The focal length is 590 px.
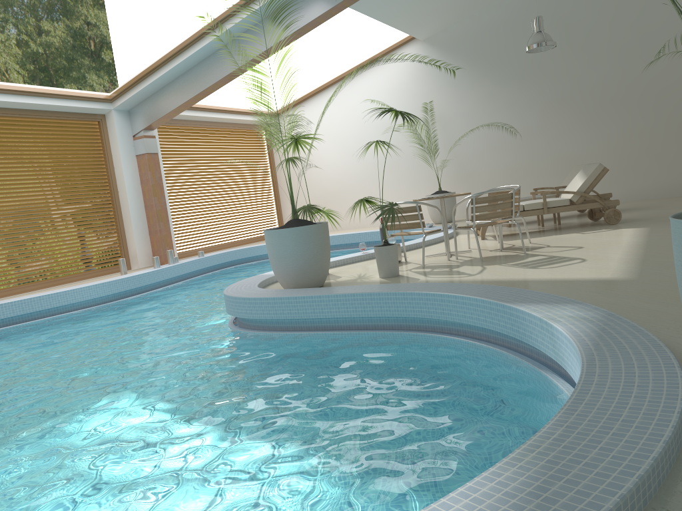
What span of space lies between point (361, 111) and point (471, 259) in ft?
28.7

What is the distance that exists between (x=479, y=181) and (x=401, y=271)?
7.70 m

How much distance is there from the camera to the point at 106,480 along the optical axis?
270cm

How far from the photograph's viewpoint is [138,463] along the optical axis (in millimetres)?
2846

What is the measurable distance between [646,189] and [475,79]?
425cm

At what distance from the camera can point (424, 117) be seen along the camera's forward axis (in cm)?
1310

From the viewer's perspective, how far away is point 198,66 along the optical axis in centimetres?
1044

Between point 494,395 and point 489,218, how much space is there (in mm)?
3561

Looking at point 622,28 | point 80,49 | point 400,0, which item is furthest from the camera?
point 80,49

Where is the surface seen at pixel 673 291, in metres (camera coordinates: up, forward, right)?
(-0.23, 3.77, 2.12)

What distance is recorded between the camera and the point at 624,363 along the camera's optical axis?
2.34 meters

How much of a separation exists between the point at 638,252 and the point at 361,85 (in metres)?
10.1

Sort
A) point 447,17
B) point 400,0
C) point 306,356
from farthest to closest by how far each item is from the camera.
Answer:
1. point 447,17
2. point 400,0
3. point 306,356

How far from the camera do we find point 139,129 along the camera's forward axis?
1136 centimetres

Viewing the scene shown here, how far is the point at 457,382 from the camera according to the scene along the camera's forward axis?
3384mm

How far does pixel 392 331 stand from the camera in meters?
4.76

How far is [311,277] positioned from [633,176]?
8.82 m

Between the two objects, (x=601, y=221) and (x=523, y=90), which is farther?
(x=523, y=90)

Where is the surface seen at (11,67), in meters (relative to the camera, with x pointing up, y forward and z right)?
(5.97, 18.75, -10.45)

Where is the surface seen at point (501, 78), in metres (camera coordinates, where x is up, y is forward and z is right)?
(3.84, 12.79, 3.47)

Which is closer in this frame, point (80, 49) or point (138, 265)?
point (138, 265)

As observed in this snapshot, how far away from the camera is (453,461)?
7.99ft

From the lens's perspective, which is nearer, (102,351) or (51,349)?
(102,351)
